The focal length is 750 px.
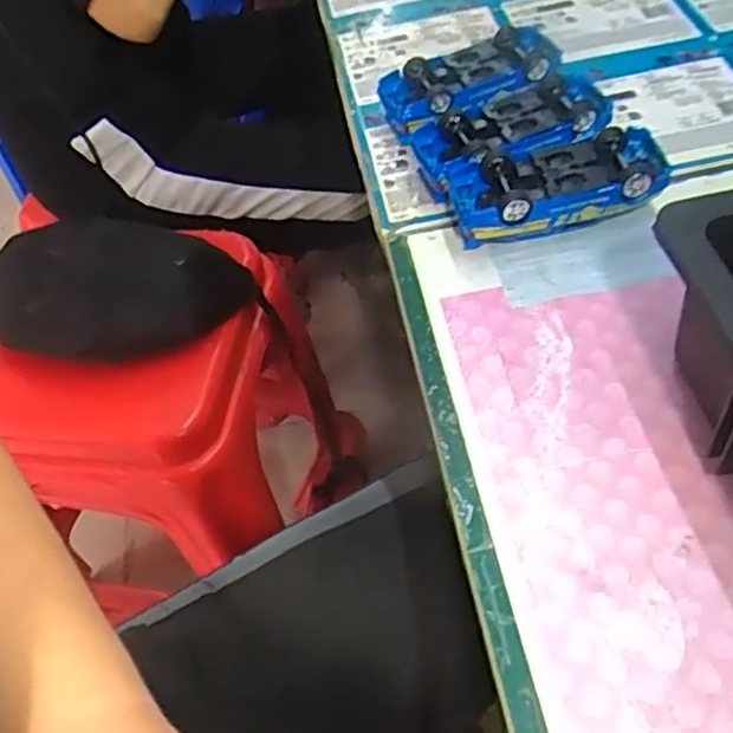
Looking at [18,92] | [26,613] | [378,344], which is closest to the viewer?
[26,613]

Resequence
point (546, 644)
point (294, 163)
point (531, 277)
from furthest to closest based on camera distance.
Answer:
1. point (294, 163)
2. point (531, 277)
3. point (546, 644)

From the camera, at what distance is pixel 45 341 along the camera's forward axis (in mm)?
734

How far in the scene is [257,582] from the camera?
1.627 feet

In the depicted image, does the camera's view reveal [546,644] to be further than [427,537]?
No

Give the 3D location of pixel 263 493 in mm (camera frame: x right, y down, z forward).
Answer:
(-109, 134, 792)

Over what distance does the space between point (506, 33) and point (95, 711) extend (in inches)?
22.08

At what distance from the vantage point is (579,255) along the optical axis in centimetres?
49.6

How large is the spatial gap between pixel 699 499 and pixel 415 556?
0.20m

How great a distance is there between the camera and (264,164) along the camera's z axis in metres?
1.15

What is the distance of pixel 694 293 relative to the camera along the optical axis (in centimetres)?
38.0

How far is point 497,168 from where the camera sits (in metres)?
0.50

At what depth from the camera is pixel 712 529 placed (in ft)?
1.20

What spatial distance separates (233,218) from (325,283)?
0.58 m

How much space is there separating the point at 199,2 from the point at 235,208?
27.58 inches

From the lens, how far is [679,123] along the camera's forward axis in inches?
23.00

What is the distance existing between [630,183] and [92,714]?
1.352 ft

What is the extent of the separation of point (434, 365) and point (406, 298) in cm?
6.4

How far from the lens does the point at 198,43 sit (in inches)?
44.06

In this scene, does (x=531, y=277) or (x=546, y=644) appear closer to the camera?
(x=546, y=644)

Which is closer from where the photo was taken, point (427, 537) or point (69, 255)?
point (427, 537)

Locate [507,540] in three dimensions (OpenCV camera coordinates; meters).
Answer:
(0.070, 0.087, 0.375)

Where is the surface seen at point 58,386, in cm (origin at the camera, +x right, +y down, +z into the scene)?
(-29.3, 1.9, 71.6)
